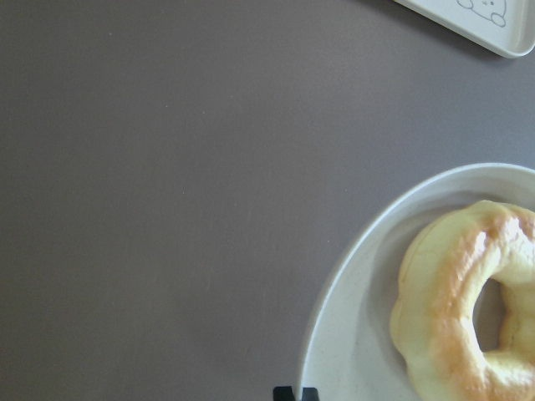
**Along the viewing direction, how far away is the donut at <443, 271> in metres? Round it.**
0.17

